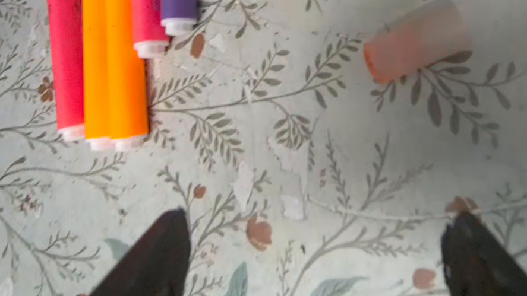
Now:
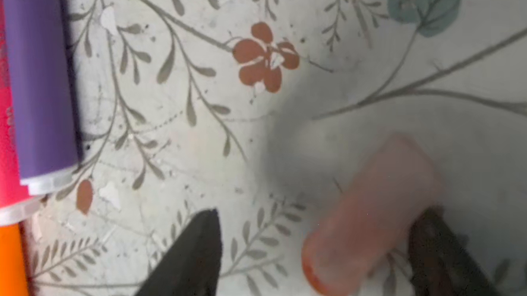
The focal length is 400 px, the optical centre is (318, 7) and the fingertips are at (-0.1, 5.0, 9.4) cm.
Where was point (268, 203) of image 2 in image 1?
[335, 40]
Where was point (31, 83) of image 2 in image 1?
out of view
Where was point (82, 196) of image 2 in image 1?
[195, 45]
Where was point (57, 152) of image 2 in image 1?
[186, 7]
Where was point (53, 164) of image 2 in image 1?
[184, 13]
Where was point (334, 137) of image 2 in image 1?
out of view
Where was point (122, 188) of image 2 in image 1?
[227, 38]
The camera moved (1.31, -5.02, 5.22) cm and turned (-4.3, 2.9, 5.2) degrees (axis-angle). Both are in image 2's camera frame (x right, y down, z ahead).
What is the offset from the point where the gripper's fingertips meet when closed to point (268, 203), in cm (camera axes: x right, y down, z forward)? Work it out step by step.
In image 1: (335, 40)
Lens distortion: small
Corrected for the turn = (335, 40) rotated by (4.3, -2.9, -5.2) degrees = (316, 9)
Shift in y = 9 - 203 = -194 px
Pixels from centre = 9 - 7 = 2 px
Depth = (focal length · move down - pixels from centre · move ahead) / shift = (400 · (-5.02) - 2 · 5.22) / (-194) = (-2008 - 10.44) / (-194) = -2018.44 / (-194) = 10.4 cm
Right of the camera ≈ -1.3 cm
Down from the camera ≈ 4.8 cm
From the fingertips = (right, down, depth) - fingertips = (-1.3, 4.8, 10.4) - (-0.1, 5.0, 9.4) = (-1.2, -0.2, 1.0) cm
Between the fingers? maybe
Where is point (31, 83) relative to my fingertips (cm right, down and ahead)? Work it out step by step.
In image 1: out of view, so can't triangulate
Estimated depth ≈ 12.5 cm
Right of the camera ≈ -8.9 cm
Down from the camera ≈ 2.2 cm
From the fingertips = (right, down, depth) - fingertips = (-8.9, 2.2, 12.5) - (-0.1, 5.0, 9.4) = (-8.8, -2.8, 3.1) cm
Between the fingers? no
